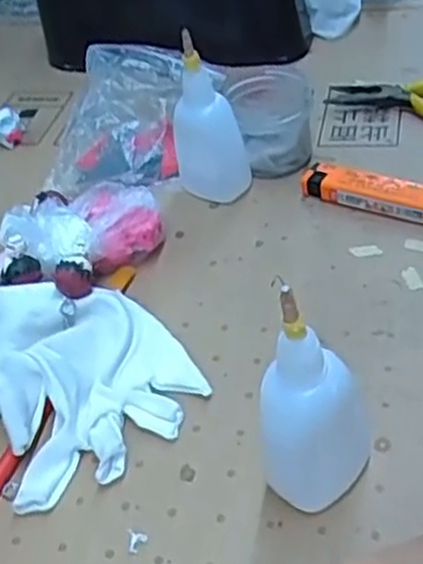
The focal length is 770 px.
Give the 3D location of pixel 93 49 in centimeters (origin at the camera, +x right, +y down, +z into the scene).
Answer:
(-8.5, -16.7, 55.2)

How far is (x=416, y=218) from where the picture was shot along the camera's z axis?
1.345 ft

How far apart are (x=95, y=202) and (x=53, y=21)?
265mm

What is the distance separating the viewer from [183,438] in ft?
1.096

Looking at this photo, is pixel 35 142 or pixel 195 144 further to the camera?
pixel 35 142

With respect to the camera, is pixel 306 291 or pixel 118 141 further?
pixel 118 141

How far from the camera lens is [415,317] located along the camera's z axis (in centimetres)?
36.3

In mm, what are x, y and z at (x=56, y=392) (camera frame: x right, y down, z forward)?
(-68, 48, 342)

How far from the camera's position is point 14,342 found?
1.237ft

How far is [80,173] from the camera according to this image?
49.1 cm

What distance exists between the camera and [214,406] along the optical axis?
0.345 meters

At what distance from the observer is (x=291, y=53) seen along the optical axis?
0.588m

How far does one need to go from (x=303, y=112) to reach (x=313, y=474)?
9.21 inches

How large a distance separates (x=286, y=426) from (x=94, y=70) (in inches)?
13.81

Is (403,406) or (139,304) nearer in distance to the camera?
(403,406)

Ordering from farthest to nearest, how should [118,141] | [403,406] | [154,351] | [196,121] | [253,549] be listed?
[118,141]
[196,121]
[154,351]
[403,406]
[253,549]

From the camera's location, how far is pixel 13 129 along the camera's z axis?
0.546 metres

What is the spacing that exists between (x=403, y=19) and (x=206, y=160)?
270mm

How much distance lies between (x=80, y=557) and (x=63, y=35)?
1.510 ft

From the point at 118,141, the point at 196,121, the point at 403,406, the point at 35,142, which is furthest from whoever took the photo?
the point at 35,142

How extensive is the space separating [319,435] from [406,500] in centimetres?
4.9

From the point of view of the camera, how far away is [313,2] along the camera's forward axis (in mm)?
599

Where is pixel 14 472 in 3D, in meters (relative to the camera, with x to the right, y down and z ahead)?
(-0.083, 0.081, 0.332)
